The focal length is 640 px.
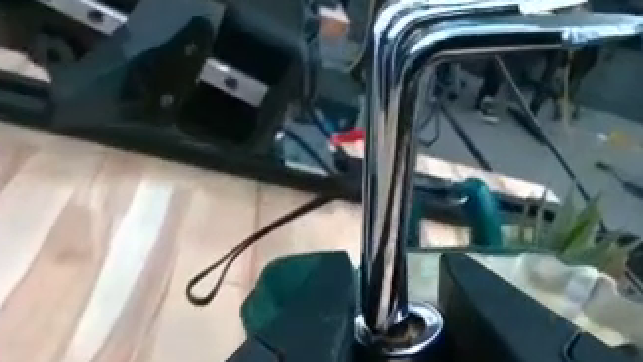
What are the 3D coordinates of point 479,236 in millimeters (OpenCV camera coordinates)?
(64, 22, 256)

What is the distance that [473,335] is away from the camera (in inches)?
3.27

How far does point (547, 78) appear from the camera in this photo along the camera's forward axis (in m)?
4.187

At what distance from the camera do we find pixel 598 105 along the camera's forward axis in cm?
461.6

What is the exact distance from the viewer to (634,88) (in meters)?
4.569

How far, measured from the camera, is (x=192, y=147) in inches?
22.75

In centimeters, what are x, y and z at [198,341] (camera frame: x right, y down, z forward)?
(-7.2, 9.5, 38.2)

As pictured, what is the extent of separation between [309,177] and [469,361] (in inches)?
20.19

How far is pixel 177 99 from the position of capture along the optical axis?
265mm

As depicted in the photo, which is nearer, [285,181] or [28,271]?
[28,271]

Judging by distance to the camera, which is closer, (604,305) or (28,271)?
(604,305)

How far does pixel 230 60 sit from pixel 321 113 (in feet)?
1.395

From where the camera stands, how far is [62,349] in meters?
0.346

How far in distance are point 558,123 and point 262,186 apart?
13.716 feet

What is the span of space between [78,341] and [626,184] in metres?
3.783

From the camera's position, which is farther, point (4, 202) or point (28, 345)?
point (4, 202)

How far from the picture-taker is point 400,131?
83mm

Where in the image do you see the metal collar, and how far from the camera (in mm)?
[394,345], 91 mm
